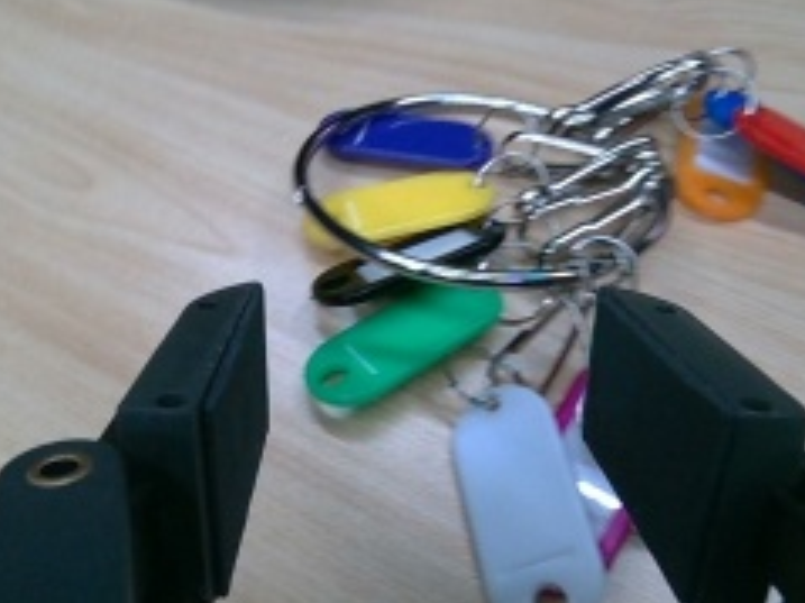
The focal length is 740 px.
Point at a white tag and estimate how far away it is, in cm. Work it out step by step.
Pixel: (537, 550)
Opposite edges: (473, 529), (580, 502)
Size in pixels = √((580 − 473)² + (529 − 502)²) = 110 px
Real size ≈ 2.0 cm
Depth = focal length × real size ÷ size in pixels = 740 × 2.0 ÷ 110 = 13.5 cm
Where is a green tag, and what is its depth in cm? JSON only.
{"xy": [409, 338], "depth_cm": 15.5}
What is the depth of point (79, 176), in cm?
19.9
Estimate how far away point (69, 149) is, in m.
0.205
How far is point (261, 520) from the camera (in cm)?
14.3
